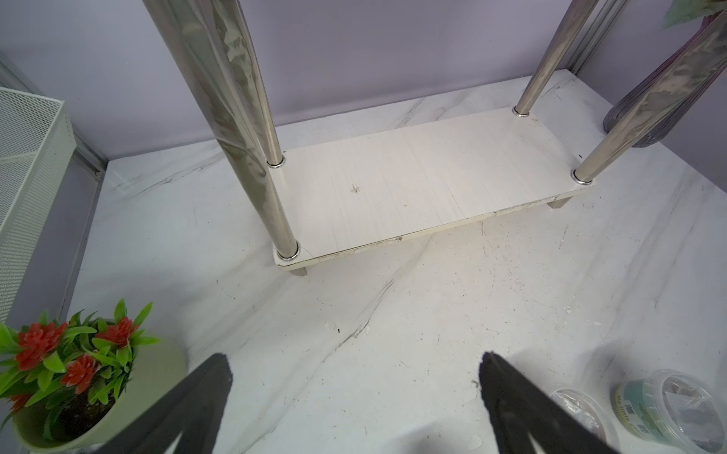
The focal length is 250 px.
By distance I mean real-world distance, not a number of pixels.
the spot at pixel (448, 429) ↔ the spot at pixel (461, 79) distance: 69.1 centimeters
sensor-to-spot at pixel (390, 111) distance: 59.1 centimeters
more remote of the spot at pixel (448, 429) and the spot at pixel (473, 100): The spot at pixel (473, 100)
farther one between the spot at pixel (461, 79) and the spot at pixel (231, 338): The spot at pixel (461, 79)
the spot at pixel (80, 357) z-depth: 21.8 centimeters
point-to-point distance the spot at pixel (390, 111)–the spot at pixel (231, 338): 52.2 centimeters
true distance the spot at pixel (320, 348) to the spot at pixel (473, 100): 60.4 centimeters
